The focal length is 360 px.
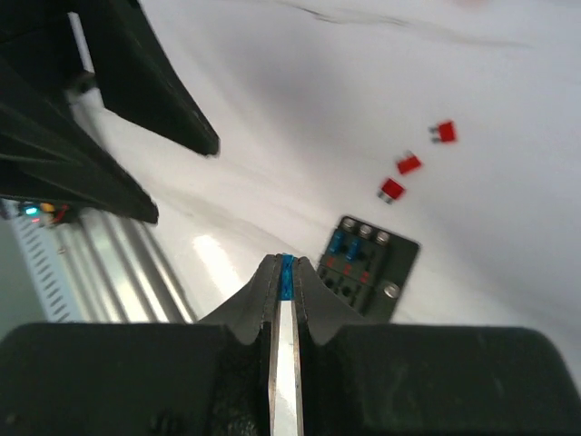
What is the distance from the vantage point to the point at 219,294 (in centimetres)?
33.8

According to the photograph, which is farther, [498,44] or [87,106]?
[87,106]

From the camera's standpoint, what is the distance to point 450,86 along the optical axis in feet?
1.014

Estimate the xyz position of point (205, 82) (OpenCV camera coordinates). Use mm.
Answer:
(-98, -154, 396)

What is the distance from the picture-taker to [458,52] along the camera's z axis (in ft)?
1.026

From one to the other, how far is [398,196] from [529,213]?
0.324 feet

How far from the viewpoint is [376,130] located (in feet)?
1.058

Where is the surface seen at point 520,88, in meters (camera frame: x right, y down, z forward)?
(0.187, -0.108, 0.290)

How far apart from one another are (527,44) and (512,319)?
8.91 inches

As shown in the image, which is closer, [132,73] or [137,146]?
[132,73]

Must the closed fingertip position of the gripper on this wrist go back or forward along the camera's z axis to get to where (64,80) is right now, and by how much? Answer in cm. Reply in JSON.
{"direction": "forward", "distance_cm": 3.2}

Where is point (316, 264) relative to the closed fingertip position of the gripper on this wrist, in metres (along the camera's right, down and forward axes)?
(0.026, 0.021, 0.166)

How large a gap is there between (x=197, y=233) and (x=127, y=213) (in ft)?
0.671

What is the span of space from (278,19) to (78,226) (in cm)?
32.4

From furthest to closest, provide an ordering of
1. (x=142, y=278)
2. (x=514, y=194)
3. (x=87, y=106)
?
1. (x=87, y=106)
2. (x=142, y=278)
3. (x=514, y=194)

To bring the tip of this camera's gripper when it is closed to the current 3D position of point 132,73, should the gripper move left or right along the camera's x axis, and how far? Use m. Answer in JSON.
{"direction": "left", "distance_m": 0.076}

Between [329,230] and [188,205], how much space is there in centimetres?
15.1

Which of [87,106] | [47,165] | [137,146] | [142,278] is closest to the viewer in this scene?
[47,165]

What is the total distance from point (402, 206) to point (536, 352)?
0.280 m

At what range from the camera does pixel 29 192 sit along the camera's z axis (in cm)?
15.6

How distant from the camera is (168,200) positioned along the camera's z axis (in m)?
0.379

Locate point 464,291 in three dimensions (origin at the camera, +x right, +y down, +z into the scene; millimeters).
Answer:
(132, 55, 274)

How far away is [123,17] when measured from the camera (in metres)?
0.163

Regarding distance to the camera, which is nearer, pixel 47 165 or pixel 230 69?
pixel 47 165

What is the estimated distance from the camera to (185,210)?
369 mm

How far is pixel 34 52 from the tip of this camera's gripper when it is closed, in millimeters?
146

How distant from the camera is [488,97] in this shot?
0.297 m
